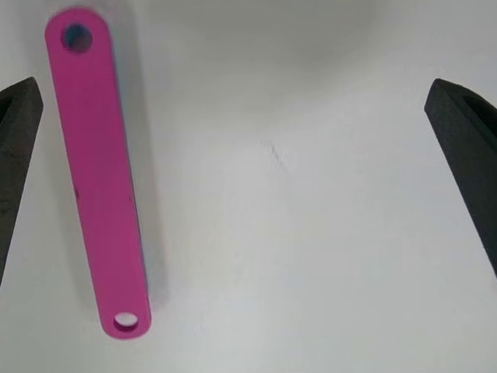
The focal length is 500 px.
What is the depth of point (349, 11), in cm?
16.5
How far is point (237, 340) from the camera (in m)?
0.21
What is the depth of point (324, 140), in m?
0.18
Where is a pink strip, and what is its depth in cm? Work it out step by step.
Pixel: (77, 35)
Endpoints: (72, 178), (129, 168)
Size in pixels = sqrt((129 - 72)^2 + (178 - 168)^2) = 58 px
True size: about 2.0 cm
Depth = focal length * true size / size in pixels = 500 * 2.0 / 58 = 17.2 cm
